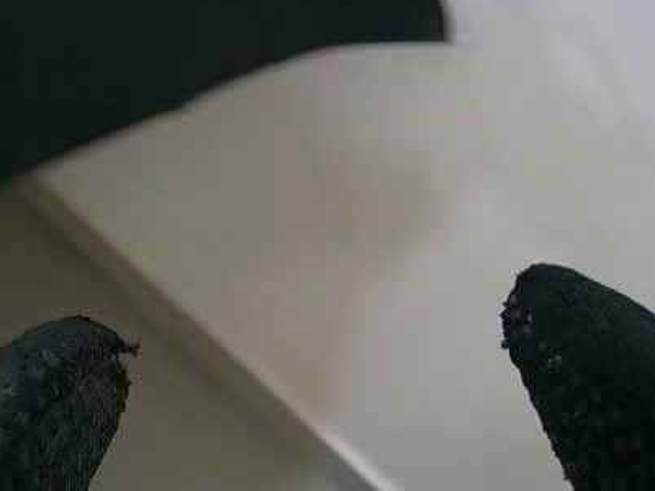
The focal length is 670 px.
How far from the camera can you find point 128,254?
95.3 cm

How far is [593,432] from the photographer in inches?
3.14

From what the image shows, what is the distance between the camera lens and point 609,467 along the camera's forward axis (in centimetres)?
7.6

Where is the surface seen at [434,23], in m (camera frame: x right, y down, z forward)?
(0.077, -0.161, 0.497)

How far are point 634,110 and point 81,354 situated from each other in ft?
1.52

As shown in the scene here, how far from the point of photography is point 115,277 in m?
0.91

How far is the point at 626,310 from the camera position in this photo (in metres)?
0.09

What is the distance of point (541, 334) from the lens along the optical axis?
0.09 metres

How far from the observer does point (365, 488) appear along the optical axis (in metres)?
0.86

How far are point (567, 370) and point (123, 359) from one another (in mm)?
64

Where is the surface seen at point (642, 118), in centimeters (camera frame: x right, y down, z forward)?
(21.2, -8.5, 46.7)

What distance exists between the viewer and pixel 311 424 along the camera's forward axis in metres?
0.88

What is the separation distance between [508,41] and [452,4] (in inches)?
1.99

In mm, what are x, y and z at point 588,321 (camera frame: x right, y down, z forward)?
(33, 10, 86)

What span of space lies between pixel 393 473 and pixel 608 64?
0.56m

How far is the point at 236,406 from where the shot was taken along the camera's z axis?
87.2 cm

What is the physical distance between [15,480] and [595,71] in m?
0.48
